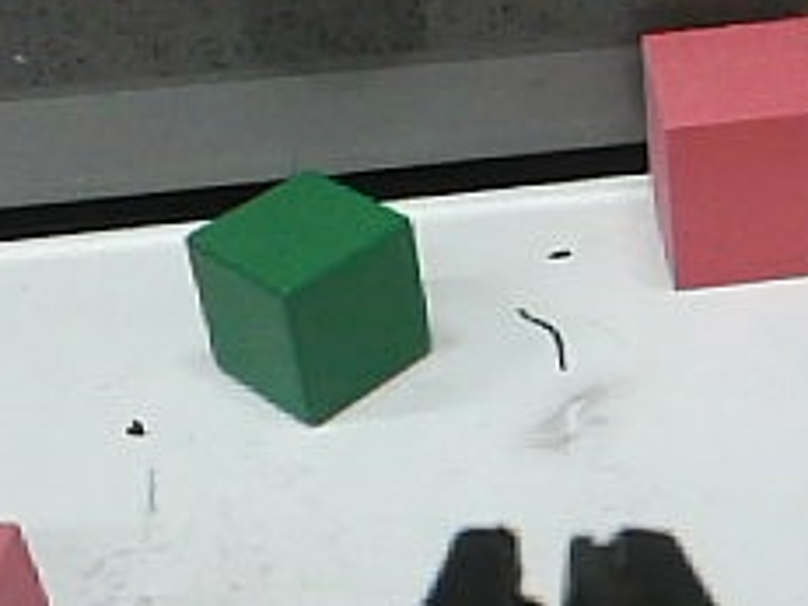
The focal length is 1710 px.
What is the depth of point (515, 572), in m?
0.118
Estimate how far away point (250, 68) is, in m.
0.569
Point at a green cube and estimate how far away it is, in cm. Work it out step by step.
Pixel: (313, 292)
Endpoints: (215, 349), (415, 240)
Size in the image = √((415 - 215)² + (349 - 240)²) = 228 px
Real size ≈ 6.9 cm
Distance from the camera = focal length × real size / size in the image = 1710 × 6.9 / 228 = 51.8 cm
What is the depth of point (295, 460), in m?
0.487
